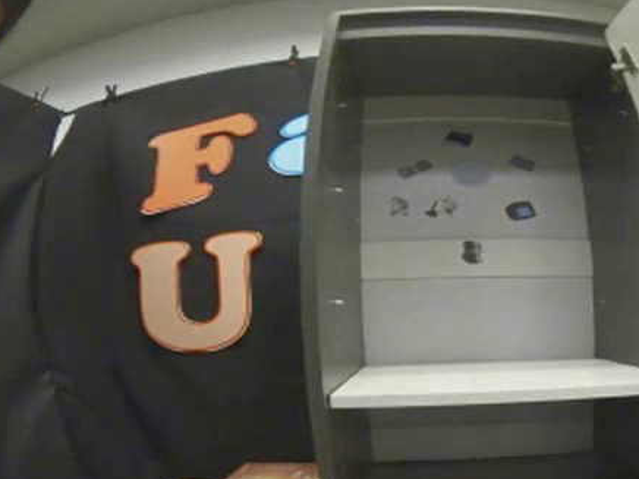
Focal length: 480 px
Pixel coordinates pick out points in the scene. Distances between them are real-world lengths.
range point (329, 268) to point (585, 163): 52.2 cm.
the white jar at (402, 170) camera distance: Not in the image.
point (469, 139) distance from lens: 81.0 cm.
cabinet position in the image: (488, 465)
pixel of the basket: Basket not found.
